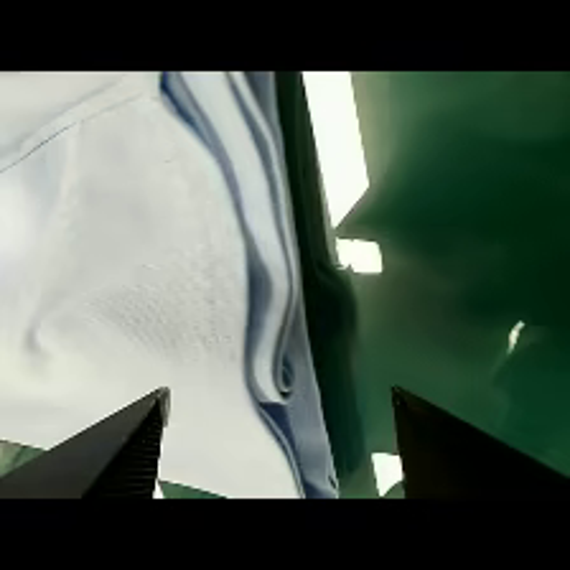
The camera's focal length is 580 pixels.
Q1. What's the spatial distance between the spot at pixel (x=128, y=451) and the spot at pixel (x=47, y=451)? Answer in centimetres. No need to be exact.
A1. Estimated: 2 cm.

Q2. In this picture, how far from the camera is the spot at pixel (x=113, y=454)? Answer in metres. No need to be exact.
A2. Somewhere near 0.13 m.

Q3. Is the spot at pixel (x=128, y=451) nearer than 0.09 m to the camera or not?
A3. No

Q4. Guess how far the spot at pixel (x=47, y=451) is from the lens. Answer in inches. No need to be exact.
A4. It's about 5 in away.

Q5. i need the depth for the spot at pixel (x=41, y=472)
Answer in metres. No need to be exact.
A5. Close to 0.11 m.

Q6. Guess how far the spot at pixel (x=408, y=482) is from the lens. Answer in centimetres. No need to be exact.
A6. It's roughly 15 cm from the lens.

